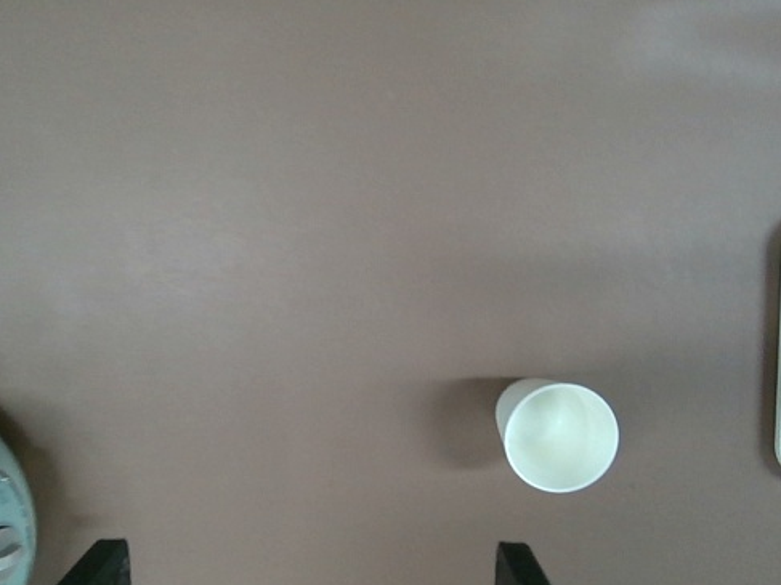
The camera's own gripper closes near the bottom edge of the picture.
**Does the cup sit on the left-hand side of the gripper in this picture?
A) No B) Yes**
A) No

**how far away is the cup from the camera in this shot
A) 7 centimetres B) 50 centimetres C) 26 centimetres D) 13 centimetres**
B) 50 centimetres

